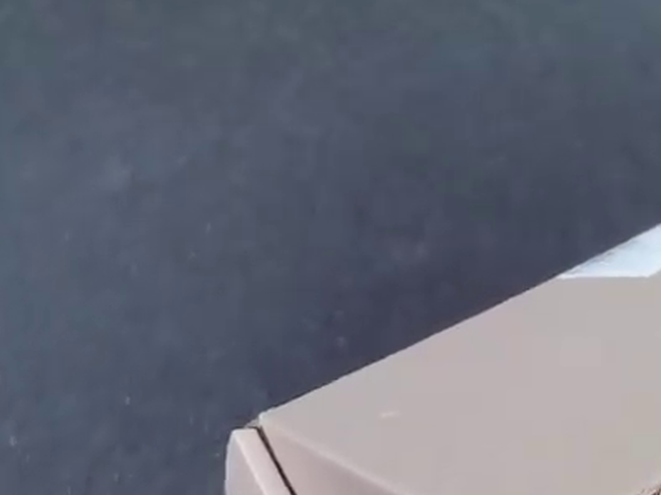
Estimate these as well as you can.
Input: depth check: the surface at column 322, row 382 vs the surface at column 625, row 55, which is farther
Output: The surface at column 625, row 55
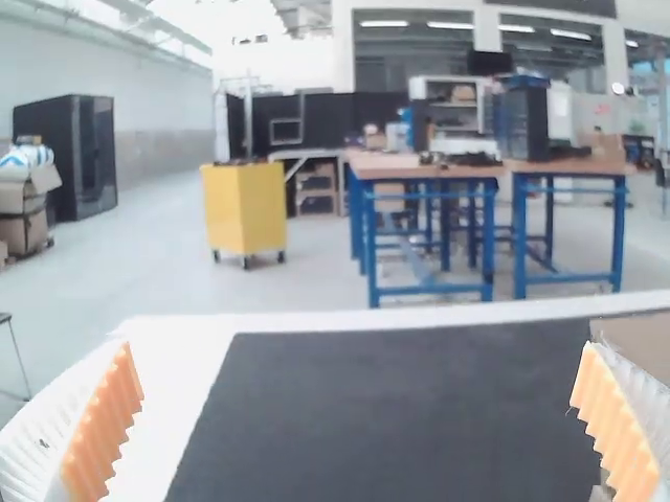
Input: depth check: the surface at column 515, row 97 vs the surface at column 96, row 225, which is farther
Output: The surface at column 96, row 225
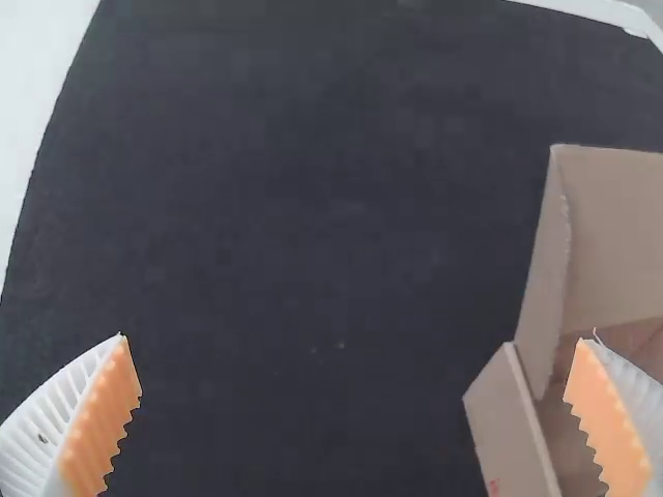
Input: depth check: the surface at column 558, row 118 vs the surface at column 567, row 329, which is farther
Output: The surface at column 558, row 118
